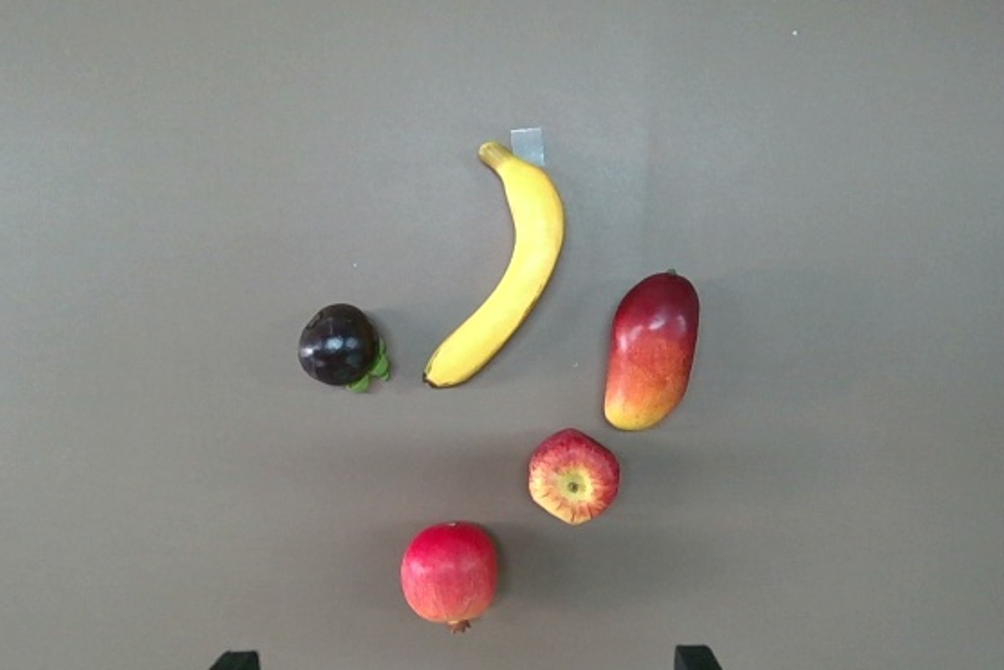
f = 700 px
> Turn the picture a quarter turn counterclockwise: would the dark purple fruit at (340, 345) be above or below the apple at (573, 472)?
below
> If a laser pointer held at the dark purple fruit at (340, 345) put its dot on the apple, in which direction across the image was it shining, right or left?
right
